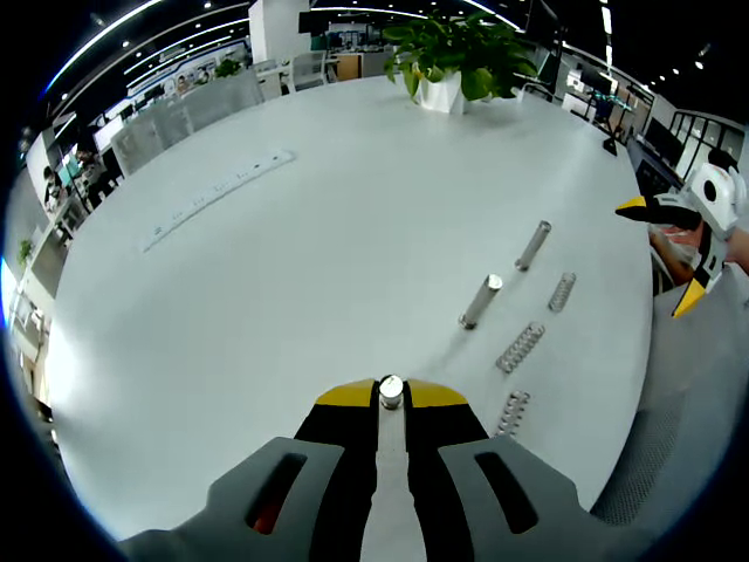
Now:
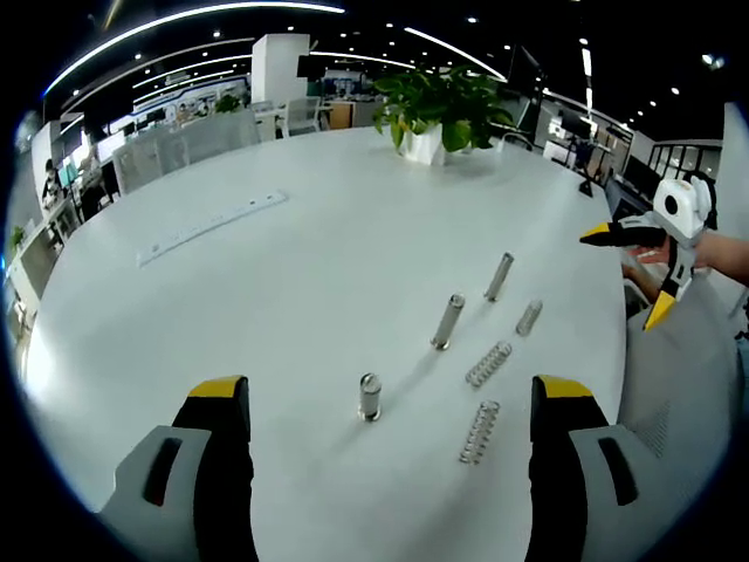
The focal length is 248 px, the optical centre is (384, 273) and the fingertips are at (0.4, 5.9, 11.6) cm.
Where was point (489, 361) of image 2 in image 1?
[521, 344]
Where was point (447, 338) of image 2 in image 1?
[478, 318]
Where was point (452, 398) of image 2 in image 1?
[482, 387]
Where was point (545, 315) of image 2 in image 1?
[578, 288]
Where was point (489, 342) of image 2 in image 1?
[521, 321]
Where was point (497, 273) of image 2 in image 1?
[532, 242]
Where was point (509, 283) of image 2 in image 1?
[543, 253]
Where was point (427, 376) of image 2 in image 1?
[456, 361]
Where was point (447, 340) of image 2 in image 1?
[478, 319]
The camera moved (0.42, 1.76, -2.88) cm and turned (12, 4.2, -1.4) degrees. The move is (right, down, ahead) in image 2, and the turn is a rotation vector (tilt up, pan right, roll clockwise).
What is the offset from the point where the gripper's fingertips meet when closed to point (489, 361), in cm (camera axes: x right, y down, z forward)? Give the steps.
In image 1: (521, 344)
Lens distortion: noticeable, but triangulation still works here
With the camera's turn undone = (521, 344) rotated by (-12, -4.2, 1.4) degrees = (506, 404)
Disparity in y = 404 - 361 = 43 px
Pixels from centre = 404 - 273 = 131 px
Depth = (focal length * move down - pixels from centre * move ahead) / disparity = (248 * 1.76 - 131 * (-2.88)) / 43 = (436.48 - (-377.28)) / 43 = 813.76 / 43 = 18.9 cm
Right of the camera ≈ 9.0 cm
Down from the camera ≈ 7.5 cm
From the fingertips = (right, down, depth) - fingertips = (9.0, 7.5, 18.9) - (0.4, 5.9, 11.6) = (8.6, 1.6, 7.3) cm
Between the fingers? no
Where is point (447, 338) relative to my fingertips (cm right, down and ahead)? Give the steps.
In image 1: (478, 318)
Lens distortion: small
With the camera's turn undone = (478, 318) rotated by (-12, -4.2, 1.4) degrees = (461, 375)
Disparity in y = 375 - 338 = 37 px
Pixels from centre = 375 - 273 = 102 px
Depth = (focal length * move down - pixels from centre * move ahead) / disparity = (248 * 1.76 - 102 * (-2.88)) / 37 = (436.48 - (-293.76)) / 37 = 730.24 / 37 = 19.7 cm
Right of the camera ≈ 5.3 cm
Down from the camera ≈ 5.4 cm
From the fingertips = (right, down, depth) - fingertips = (5.3, 5.4, 19.7) - (0.4, 5.9, 11.6) = (4.9, -0.5, 8.1) cm
Between the fingers? no
